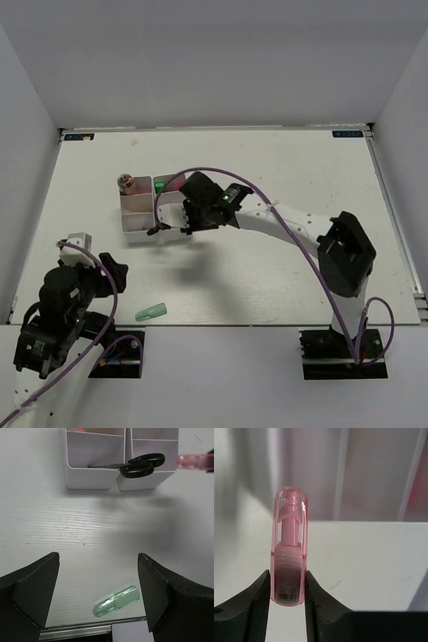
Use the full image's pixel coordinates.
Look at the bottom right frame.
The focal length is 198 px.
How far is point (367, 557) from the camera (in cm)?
35.4
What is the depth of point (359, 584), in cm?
38.0
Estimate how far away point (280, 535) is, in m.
0.137
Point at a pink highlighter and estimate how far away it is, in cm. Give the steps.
Pixel: (288, 554)
Edges: (287, 605), (291, 487)
Apparent span = √((291 − 287)² + (605 − 487)²) = 118 px
Actual span ≈ 8.3 cm
Depth = focal length × actual span / apparent span = 198 × 8.3 / 118 = 13.9 cm
